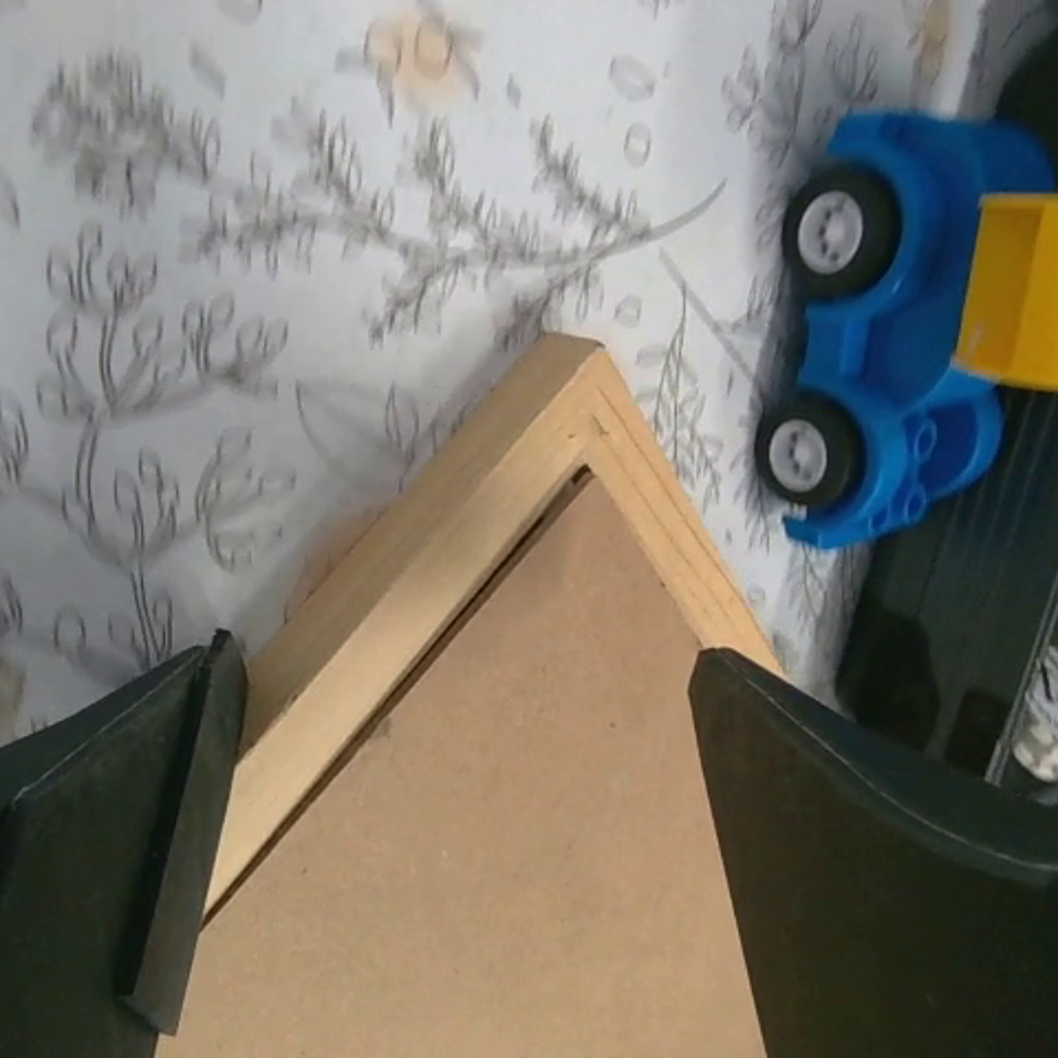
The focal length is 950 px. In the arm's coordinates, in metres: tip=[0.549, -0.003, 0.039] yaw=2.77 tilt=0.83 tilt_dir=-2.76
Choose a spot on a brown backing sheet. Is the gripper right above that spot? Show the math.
Brown backing sheet: pixel (483, 915)
Where the gripper would land: (421, 633)
Gap right in the image ≈ 0.016 m
Gap up in the image ≈ -0.069 m
Image right, in the arm's axes = (cos(yaw), sin(yaw)) = (cos(2.77), sin(2.77)) = (-0.932, 0.363)
Image up, in the arm's axes = (-sin(yaw), cos(yaw)) = (-0.363, -0.932)
Move = gap right · image right + gap up · image up = 0.016 · (-0.932, 0.363) + (-0.069) · (-0.363, -0.932) = (0.010, 0.070) m
Target = tip + move = (0.549, -0.003) + (0.010, 0.070) = (0.559, 0.067) m
Distance to move = √(0.010² + 0.070²) = 0.071 m
Lined up (within 0.02 m)? 0.071 ≥ 0.02, so no
